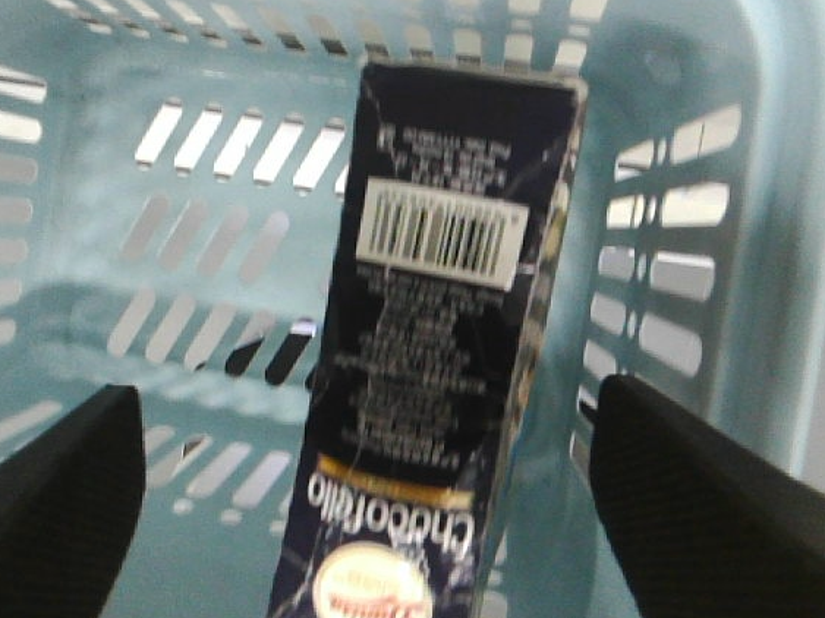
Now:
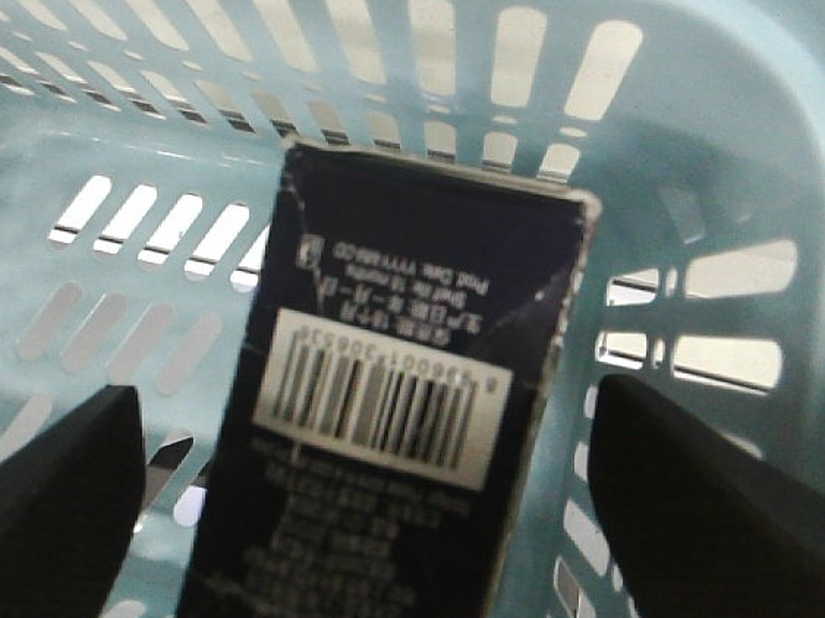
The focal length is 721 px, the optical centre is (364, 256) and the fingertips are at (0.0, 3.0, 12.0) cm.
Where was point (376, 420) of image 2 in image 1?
[439, 247]
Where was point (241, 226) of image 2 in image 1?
[297, 135]
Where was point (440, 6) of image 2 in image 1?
out of view
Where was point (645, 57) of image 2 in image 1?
out of view
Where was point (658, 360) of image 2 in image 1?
[652, 219]
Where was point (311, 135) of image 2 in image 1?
[357, 49]
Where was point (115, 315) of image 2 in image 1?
[199, 220]
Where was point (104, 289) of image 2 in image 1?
[187, 198]
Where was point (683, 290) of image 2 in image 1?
[670, 156]
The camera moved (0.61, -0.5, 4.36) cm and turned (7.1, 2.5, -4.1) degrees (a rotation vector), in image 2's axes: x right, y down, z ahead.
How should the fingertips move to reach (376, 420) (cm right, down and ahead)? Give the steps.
Same point in image 1: (439, 247)
Lens distortion: small
With the camera's turn undone = (439, 247) rotated by (-7.1, -2.5, 4.1) degrees = (405, 341)
Parallax in y = 341 − 420 = -79 px
Pixels from centre = 341 − 256 = 85 px
Depth = (focal length × move down − pixels from centre × move ahead) / parallax = (721 × (-0.5) − 85 × 4.36) / (-79) = (-360.5 − 370.6) / (-79) = -731.1 / (-79) = 9.3 cm
Right of the camera = (x − centre x) × depth / focal length = (376 − 364) × 9.3 / 721 = 0.2 cm
Down from the camera = (y − centre y) × depth / focal length = (420 − 256) × 9.3 / 721 = 2.1 cm
Offset = (right, down, depth) − fingertips = (0.2, 2.1, 9.3) − (0.0, 3.0, 12.0) = (0.2, -0.9, -2.7) cm
Between the fingers? no
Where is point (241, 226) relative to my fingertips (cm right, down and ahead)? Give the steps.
Same point in image 1: (297, 135)
Lens distortion: small
With the camera's turn undone = (297, 135) rotated by (-7.1, -2.5, 4.1) degrees = (272, 219)
Parallax in x = 272 − 241 = 31 px
Pixels from centre = 272 − 364 = -92 px
Depth = (focal length × move right − pixels from centre × move ahead) / parallax = (721 × 0.61 − (-92) × 4.36) / 31 = (439.81 − (-401.12)) / 31 = 840.93 / 31 = 27.1 cm
Right of the camera = (x − centre x) × depth / focal length = (241 − 364) × 27.1 / 721 = -4.6 cm
Down from the camera = (y − centre y) × depth / focal length = (226 − 256) × 27.1 / 721 = -1.1 cm
Offset = (right, down, depth) − fingertips = (-4.6, -1.1, 27.1) − (0.0, 3.0, 12.0) = (-4.6, -4.1, 15.1) cm
Between the fingers? no
